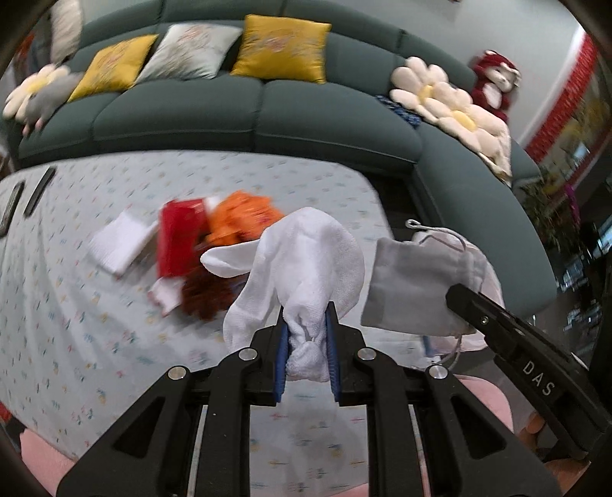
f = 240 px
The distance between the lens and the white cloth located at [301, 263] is 11.4 centimeters.
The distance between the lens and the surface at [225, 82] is 74.5 centimeters.
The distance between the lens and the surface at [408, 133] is 85.6 centimeters.
